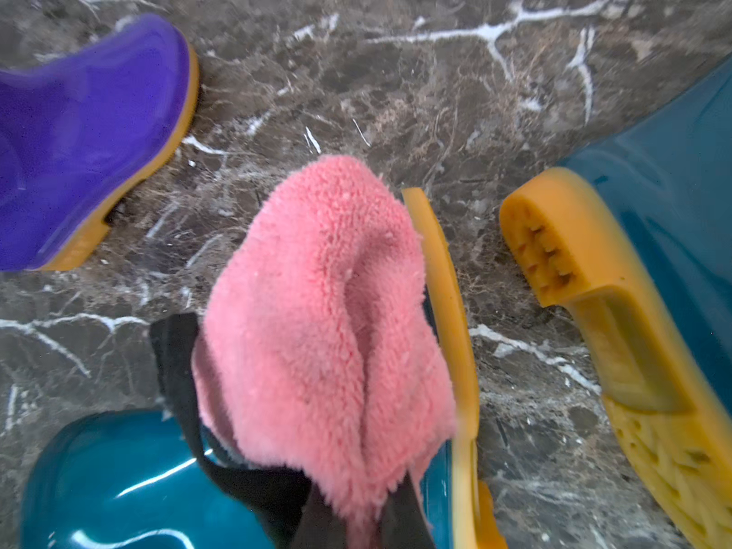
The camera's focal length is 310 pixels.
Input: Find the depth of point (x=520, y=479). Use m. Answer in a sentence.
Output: Relative to the camera, point (x=520, y=479) sits at a depth of 0.197m.
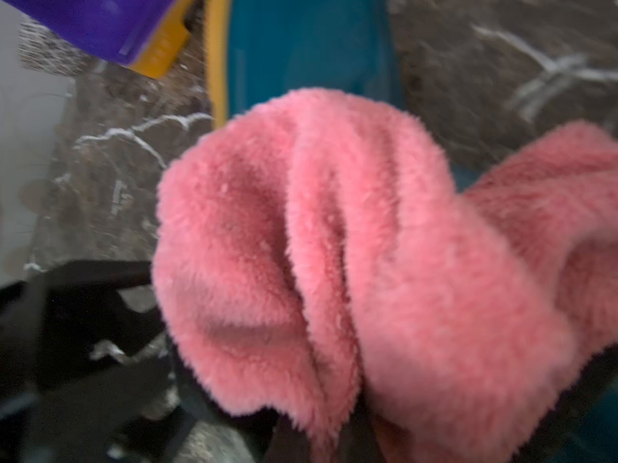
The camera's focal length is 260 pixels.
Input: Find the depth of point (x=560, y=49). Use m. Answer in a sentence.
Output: Relative to the camera, point (x=560, y=49) sits at a depth of 0.111m.
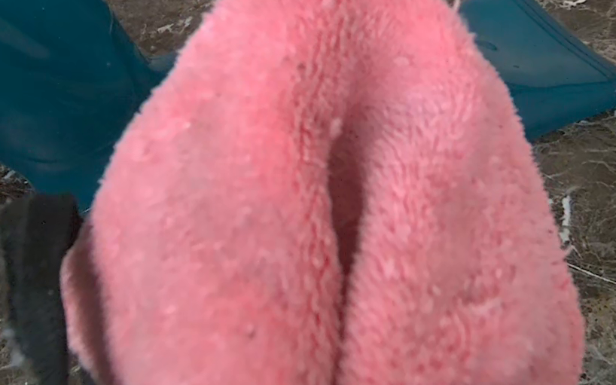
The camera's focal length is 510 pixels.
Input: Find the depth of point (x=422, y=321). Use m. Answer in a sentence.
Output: Relative to the camera, point (x=422, y=321) sits at a depth of 0.076m.
